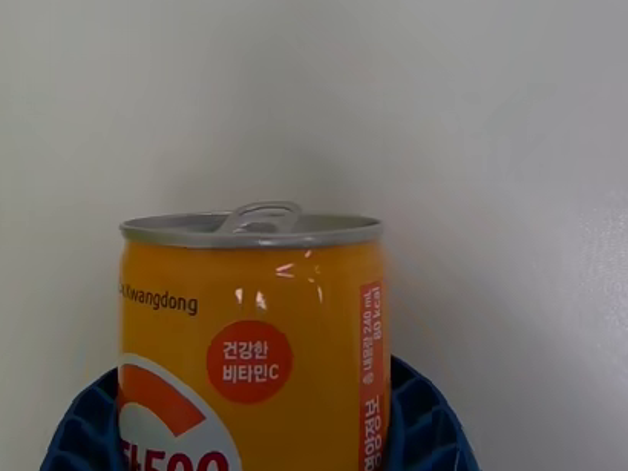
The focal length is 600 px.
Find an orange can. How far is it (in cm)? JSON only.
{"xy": [251, 396], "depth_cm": 10.2}
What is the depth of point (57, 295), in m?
0.177
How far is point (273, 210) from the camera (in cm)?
15.3
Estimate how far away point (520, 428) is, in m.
0.135
